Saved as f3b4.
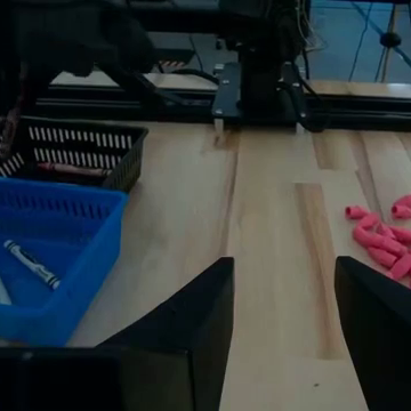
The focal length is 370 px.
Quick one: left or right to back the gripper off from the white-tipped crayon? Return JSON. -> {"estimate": "right"}
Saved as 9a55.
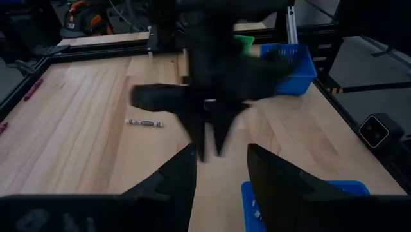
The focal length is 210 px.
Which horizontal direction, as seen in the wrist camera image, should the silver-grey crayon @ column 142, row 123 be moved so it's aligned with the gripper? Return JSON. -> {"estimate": "right"}
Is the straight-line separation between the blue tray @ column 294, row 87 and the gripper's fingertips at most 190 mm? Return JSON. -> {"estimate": false}
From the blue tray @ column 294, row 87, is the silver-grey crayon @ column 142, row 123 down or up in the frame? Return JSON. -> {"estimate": "down"}
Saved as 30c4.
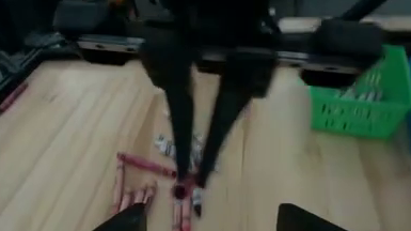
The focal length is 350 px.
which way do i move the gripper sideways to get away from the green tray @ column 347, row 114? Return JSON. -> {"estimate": "left"}
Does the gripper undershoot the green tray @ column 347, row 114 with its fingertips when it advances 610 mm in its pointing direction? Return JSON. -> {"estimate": false}
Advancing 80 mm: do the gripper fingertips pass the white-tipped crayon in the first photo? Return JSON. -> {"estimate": false}
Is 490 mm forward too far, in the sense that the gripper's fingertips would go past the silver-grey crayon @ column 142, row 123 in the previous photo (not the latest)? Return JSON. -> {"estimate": true}
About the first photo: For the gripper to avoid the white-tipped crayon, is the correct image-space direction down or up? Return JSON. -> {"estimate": "up"}
